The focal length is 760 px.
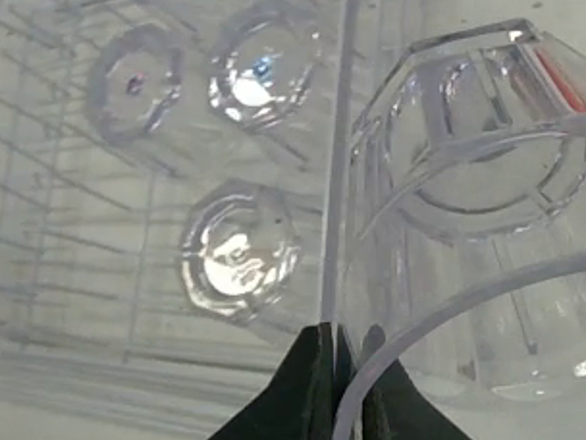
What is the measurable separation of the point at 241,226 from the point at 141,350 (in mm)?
214

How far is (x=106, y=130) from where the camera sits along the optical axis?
40.4 centimetres

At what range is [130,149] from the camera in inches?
15.79

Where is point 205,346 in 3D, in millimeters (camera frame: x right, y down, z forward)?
(-55, 80, 484)

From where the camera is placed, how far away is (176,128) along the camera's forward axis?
385 mm

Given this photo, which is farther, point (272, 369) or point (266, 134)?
point (272, 369)

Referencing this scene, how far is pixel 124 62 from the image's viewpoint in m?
0.406

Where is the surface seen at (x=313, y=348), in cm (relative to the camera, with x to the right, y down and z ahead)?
(0.4, 2.2, 12.9)

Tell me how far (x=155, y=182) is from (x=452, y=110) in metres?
0.383

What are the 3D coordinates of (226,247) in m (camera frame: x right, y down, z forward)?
(-0.029, 0.012, 0.340)

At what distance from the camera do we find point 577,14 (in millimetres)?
376

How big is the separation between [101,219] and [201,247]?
0.793 feet

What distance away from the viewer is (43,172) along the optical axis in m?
0.617

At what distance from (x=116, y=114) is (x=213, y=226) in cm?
9.8

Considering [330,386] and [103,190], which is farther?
[103,190]

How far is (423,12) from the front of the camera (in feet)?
1.417

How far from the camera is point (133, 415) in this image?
51.1 centimetres

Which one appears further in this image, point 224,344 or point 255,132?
point 224,344

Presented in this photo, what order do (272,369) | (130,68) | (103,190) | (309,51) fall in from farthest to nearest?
(103,190)
(272,369)
(130,68)
(309,51)

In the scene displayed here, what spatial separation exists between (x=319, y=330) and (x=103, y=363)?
1.396ft

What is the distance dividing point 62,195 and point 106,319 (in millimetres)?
115

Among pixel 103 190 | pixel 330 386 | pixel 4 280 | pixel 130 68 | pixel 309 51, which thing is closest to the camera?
pixel 330 386

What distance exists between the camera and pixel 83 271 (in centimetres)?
56.7
